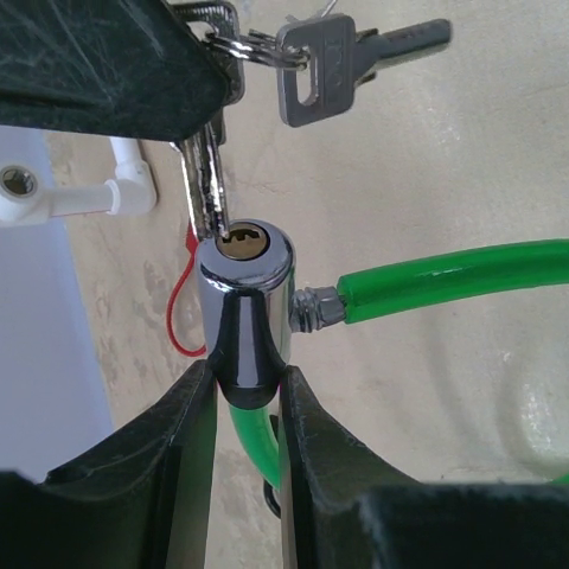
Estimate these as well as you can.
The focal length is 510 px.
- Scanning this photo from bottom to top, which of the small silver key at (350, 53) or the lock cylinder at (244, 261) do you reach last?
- the small silver key
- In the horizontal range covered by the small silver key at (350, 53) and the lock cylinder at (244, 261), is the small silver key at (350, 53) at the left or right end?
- right
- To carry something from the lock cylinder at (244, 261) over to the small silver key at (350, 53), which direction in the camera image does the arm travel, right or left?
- right
